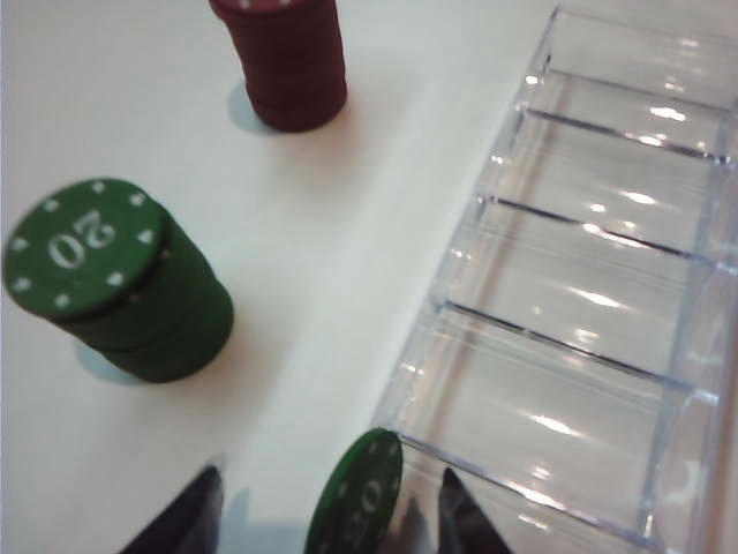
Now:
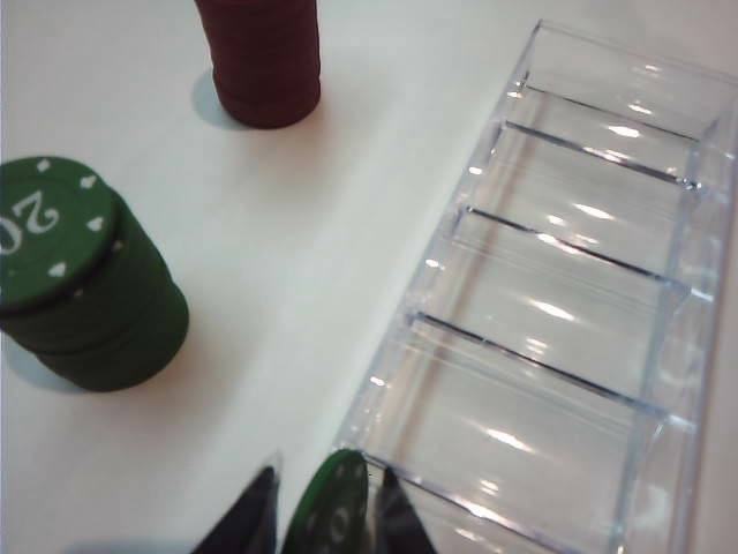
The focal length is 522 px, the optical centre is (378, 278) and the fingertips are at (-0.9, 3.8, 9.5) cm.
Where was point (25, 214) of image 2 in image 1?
[85, 231]
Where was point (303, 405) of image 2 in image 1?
[341, 391]
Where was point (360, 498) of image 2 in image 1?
[394, 473]
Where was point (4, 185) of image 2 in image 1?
[65, 206]
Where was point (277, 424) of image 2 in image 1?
[317, 408]
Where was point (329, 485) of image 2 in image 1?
[361, 459]
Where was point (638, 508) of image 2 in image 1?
[667, 479]
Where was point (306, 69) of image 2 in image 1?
[331, 73]
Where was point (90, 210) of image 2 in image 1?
[140, 224]
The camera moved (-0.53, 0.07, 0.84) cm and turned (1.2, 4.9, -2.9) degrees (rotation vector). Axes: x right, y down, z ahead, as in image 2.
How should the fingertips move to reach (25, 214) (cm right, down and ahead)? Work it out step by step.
In image 1: (85, 231)
Lens distortion: small
Without the rotation = (85, 231) rotated by (-1.2, -4.9, 2.9) degrees = (27, 223)
Parallax in y = 223 − 214 = 9 px, too small to triangulate
Depth ≈ 11.2 cm
Right of the camera = (x − centre x) × depth ÷ focal length = (25 − 378) × 11.2 ÷ 522 = -7.6 cm
Down from the camera = (y − centre y) × depth ÷ focal length = (214 − 278) × 11.2 ÷ 522 = -1.4 cm
From the fingertips = (right, down, depth) − fingertips = (-7.6, -1.4, 11.2) − (-0.9, 3.8, 9.5) = (-6.7, -5.2, 1.7) cm
Between the fingers? no
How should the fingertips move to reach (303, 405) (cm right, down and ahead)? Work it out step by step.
In image 1: (341, 391)
Lens distortion: small
Without the rotation = (341, 391) rotated by (-1.2, -4.9, 2.9) degrees = (289, 401)
Parallax in x = 289 − 303 = -14 px
Pixels from centre = 289 − 378 = -89 px
Depth = (focal length × move right − pixels from centre × move ahead) ÷ parallax = (522 × (-0.53) − (-89) × 0.84) ÷ (-14) = (-276.66 − (-74.76)) ÷ (-14) = -201.9 ÷ (-14) = 14.4 cm
Right of the camera = (x − centre x) × depth ÷ focal length = (303 − 378) × 14.4 ÷ 522 = -2.1 cm
Down from the camera = (y − centre y) × depth ÷ focal length = (405 − 278) × 14.4 ÷ 522 = 3.5 cm
From the fingertips = (right, down, depth) − fingertips = (-2.1, 3.5, 14.4) − (-0.9, 3.8, 9.5) = (-1.2, -0.3, 4.9) cm
Between the fingers? no
